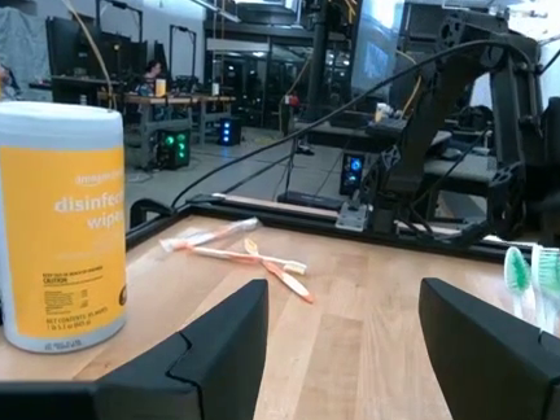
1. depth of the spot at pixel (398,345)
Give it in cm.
44.5 cm
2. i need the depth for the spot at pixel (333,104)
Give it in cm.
143.9 cm
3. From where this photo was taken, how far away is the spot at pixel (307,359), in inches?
16.1 in
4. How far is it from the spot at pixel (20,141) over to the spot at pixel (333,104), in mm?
1214 mm
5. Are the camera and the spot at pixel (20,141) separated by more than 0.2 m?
yes
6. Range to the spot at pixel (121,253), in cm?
40.8 cm
